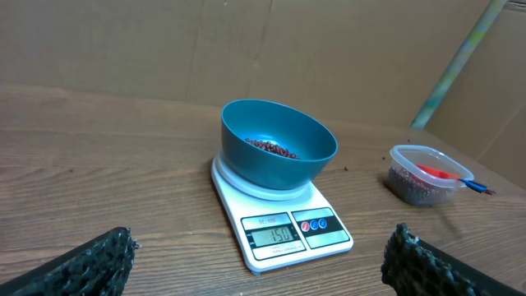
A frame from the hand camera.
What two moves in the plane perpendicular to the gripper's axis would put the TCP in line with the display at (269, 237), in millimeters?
right by 6 millimetres, down by 160 millimetres
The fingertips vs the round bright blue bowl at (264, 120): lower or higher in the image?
lower
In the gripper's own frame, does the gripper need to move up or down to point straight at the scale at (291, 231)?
down
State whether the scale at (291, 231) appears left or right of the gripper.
right
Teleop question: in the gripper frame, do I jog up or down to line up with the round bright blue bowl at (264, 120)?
down
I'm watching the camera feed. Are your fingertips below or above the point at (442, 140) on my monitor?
below
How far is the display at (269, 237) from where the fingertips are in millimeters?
231 millimetres
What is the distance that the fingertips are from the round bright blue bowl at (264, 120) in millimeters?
365 millimetres
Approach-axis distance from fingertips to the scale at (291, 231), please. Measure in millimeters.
182 millimetres
